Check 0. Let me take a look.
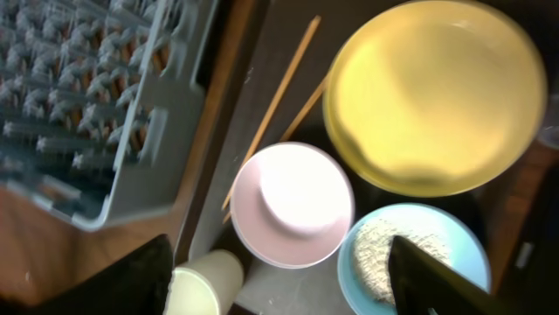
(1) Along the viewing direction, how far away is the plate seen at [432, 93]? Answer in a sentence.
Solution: From the viewpoint of this photo, the plate seen at [432, 93] is 28.0 centimeters away.
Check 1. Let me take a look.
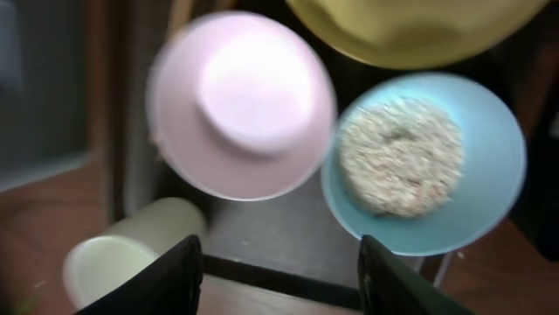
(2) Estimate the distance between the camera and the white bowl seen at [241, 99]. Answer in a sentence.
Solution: In this image, the depth of the white bowl seen at [241, 99] is roughly 22.6 centimeters.
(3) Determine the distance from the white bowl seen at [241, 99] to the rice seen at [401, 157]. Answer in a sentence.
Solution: The Euclidean distance from the white bowl seen at [241, 99] to the rice seen at [401, 157] measures 13.0 centimeters.
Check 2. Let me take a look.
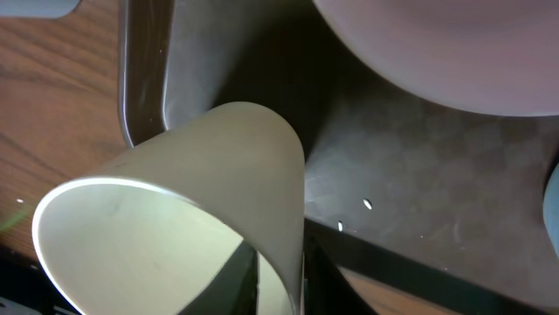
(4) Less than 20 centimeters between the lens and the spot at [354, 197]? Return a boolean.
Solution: True
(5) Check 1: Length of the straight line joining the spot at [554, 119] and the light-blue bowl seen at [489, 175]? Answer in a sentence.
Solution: The straight-line distance between the spot at [554, 119] and the light-blue bowl seen at [489, 175] is 6.1 centimeters.
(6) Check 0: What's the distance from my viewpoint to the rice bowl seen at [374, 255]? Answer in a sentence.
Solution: The rice bowl seen at [374, 255] has a depth from the camera of 28.2 centimeters.
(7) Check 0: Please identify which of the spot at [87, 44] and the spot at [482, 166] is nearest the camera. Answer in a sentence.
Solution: Of the spot at [87, 44] and the spot at [482, 166], the shallower in depth is the spot at [482, 166].
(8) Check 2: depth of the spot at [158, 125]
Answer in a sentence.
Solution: As far as I can tell, the spot at [158, 125] is 14.9 centimeters from the camera.
